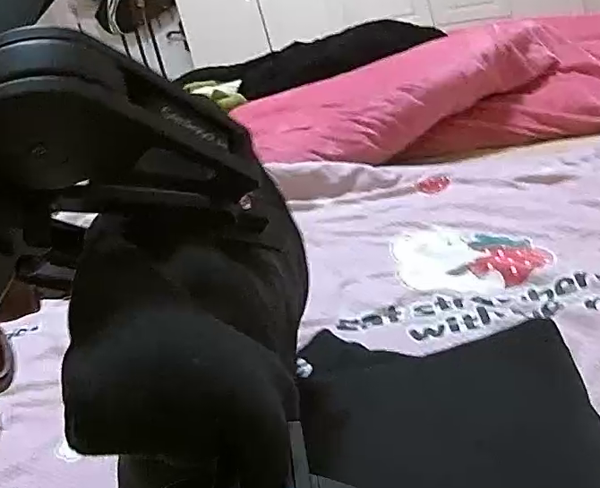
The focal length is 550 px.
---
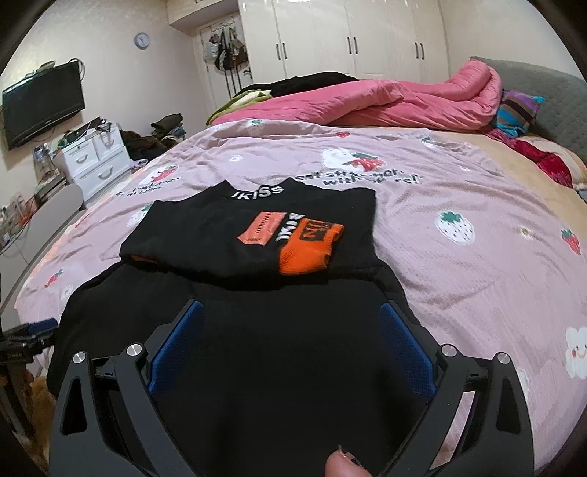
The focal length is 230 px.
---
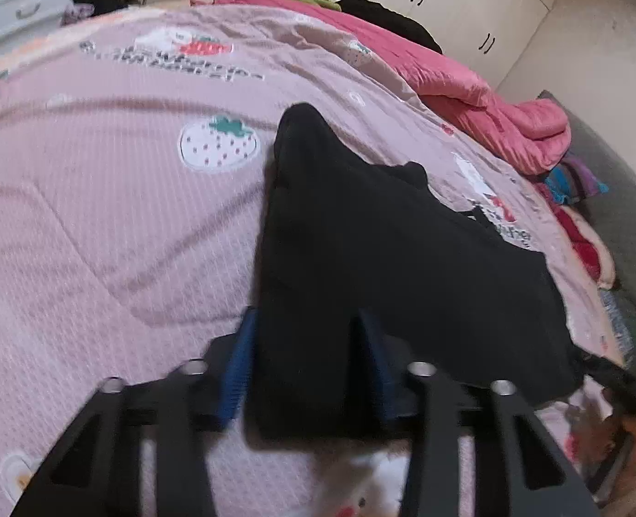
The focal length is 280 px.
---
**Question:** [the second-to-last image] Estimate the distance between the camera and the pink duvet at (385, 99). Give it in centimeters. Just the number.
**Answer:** 78.6

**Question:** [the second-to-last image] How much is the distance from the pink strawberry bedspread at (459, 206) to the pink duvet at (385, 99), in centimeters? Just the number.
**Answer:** 76.9

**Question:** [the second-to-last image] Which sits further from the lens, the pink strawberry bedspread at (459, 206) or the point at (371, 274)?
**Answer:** pink strawberry bedspread at (459, 206)

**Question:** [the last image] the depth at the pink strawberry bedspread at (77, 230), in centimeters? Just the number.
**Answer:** 10.5

